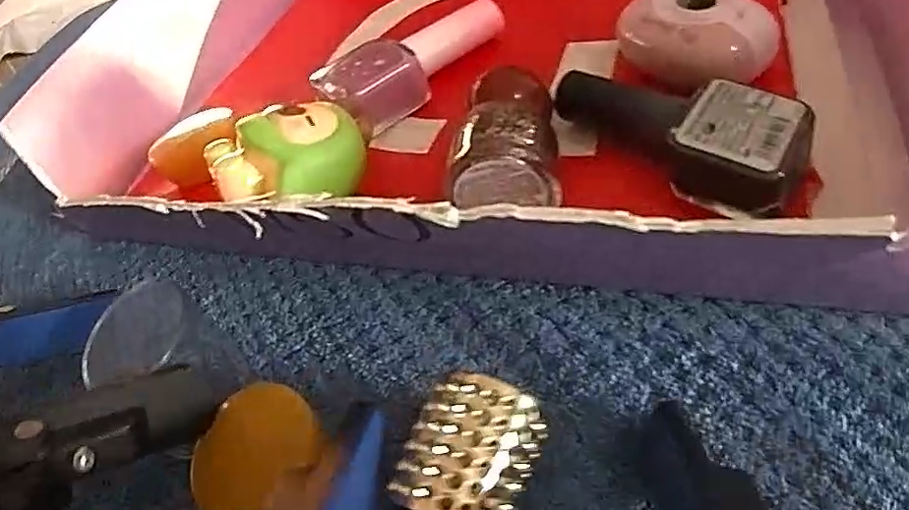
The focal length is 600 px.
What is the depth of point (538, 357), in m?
0.14
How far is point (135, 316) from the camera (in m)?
0.14
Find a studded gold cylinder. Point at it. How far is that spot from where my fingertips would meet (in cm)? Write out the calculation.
Where the fingertips would meet: pixel (517, 428), depth ≈ 12.9 cm
Studded gold cylinder: pixel (470, 454), depth ≈ 10.6 cm
Forward = object depth - fingertip depth = 10.6 - 12.9 = -2.3 cm
Right of the fingertips ≈ -0.9 cm
Down from the fingertips ≈ -0.1 cm
Distance = √(forward² + right² + down²) = √((-2.3)² + (-0.9)² + (-0.1)²) = 2.5 cm
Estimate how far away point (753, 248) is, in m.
0.11
